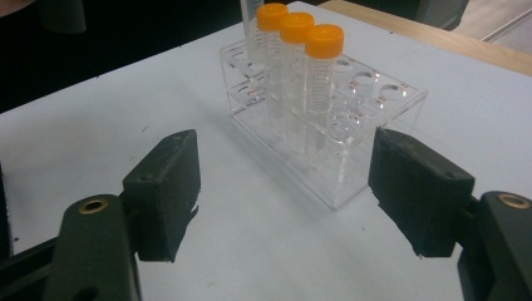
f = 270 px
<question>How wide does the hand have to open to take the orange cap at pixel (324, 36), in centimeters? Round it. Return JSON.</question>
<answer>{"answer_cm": 2}</answer>
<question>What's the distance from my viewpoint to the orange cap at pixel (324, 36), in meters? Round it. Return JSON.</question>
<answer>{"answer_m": 0.14}</answer>
